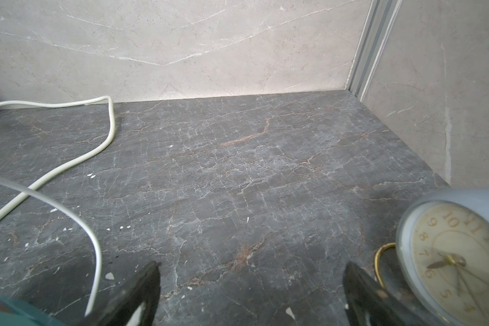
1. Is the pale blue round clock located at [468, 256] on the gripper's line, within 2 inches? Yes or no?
no
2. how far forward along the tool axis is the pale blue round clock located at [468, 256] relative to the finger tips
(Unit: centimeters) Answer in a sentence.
Counting only the direction the gripper points, the pale blue round clock located at [468, 256] is ahead of the jaw tips by 1.9 centimeters.
